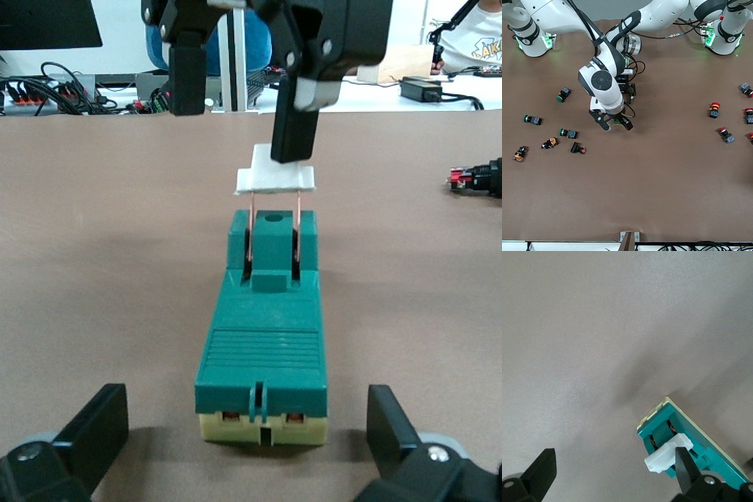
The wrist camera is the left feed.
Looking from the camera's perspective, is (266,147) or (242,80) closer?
(266,147)

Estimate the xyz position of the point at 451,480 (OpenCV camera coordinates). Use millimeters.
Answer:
(47, 54, 92)

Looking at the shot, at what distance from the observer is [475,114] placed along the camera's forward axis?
0.642 m

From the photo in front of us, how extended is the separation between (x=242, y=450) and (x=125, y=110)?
0.756m

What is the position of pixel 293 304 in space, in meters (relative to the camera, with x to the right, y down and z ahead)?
(0.017, 0.021, 0.162)

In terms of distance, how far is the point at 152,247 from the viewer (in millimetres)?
276

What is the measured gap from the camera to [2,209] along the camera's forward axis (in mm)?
347

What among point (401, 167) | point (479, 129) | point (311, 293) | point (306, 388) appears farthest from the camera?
point (479, 129)

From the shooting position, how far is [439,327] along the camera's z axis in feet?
0.628

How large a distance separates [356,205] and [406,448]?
0.243 meters

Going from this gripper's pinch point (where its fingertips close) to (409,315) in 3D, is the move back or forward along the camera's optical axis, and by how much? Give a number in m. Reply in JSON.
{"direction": "forward", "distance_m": 0.037}

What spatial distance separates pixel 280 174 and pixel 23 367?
14.7 centimetres

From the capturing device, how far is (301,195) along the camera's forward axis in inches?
13.89

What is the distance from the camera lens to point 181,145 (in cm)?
51.3

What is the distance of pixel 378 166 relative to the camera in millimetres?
419

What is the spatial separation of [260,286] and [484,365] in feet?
0.337

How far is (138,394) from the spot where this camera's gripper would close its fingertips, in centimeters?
4.5

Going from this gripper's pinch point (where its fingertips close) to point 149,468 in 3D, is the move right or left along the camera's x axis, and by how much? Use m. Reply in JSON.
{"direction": "left", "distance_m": 0.033}

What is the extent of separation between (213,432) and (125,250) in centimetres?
16.5

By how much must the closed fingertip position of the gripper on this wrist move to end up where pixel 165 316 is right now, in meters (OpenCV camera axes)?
(-0.042, -0.031, 0.045)

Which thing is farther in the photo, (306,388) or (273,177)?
(273,177)

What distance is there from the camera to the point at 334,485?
126 millimetres

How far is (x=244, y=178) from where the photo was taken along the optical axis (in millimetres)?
210

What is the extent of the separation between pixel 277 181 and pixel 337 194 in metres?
0.165

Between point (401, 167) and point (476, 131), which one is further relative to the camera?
point (476, 131)

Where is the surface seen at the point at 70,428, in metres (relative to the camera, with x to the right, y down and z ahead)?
(-0.053, 0.052, 0.121)

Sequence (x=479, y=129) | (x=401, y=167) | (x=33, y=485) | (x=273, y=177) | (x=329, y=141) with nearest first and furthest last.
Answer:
(x=33, y=485) < (x=273, y=177) < (x=401, y=167) < (x=329, y=141) < (x=479, y=129)
